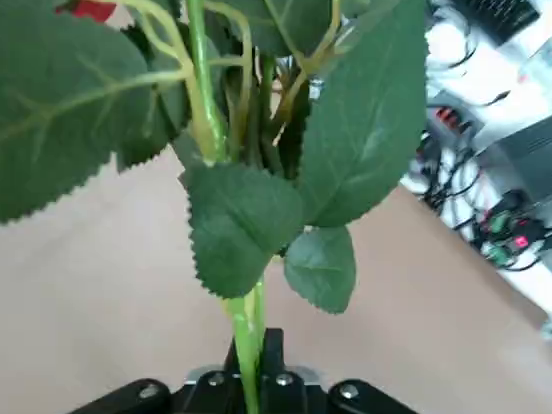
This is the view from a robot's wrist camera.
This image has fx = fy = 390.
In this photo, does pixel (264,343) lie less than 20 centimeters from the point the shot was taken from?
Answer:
yes
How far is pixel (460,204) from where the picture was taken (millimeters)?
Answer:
approximately 627 millimeters
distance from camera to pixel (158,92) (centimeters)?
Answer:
approximately 8.5 centimeters
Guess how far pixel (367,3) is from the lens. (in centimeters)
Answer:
approximately 8.4 centimeters
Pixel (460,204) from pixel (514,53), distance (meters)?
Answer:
approximately 0.365 meters
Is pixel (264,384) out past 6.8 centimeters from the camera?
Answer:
yes
